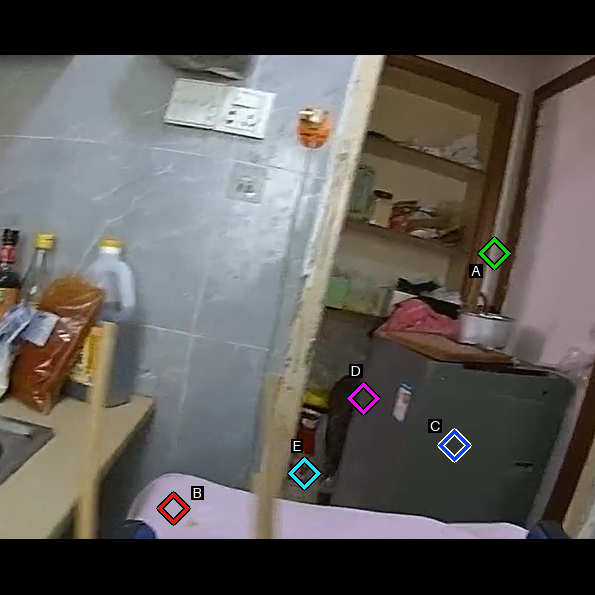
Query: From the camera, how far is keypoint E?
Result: 1.78 metres
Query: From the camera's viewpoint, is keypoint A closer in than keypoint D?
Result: no
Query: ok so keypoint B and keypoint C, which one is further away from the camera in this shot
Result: keypoint C
